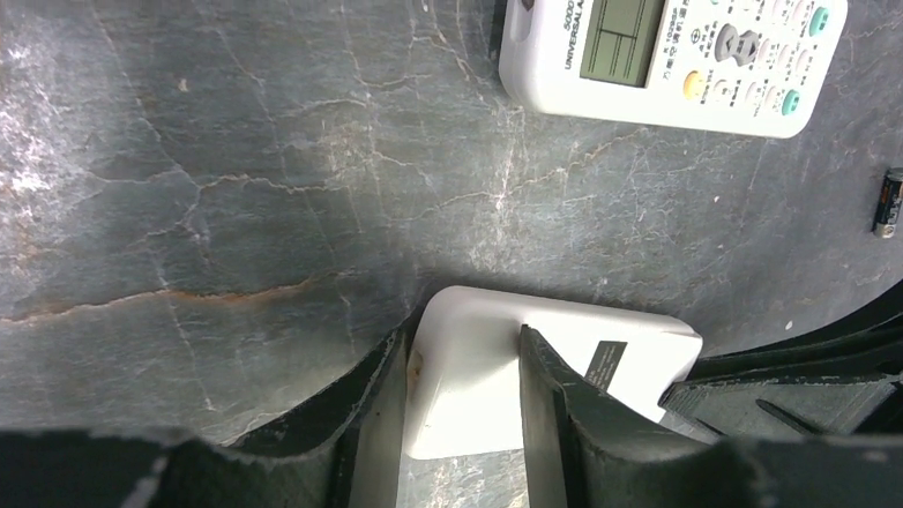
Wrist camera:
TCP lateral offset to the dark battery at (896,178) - 0.244 m right
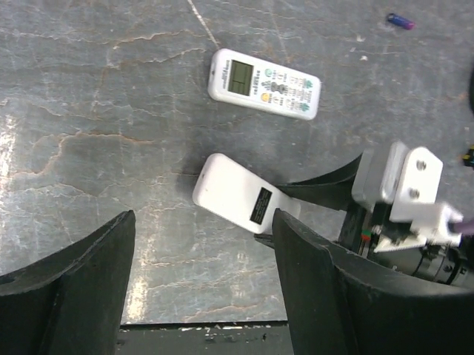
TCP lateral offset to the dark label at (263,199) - 0.060 m right
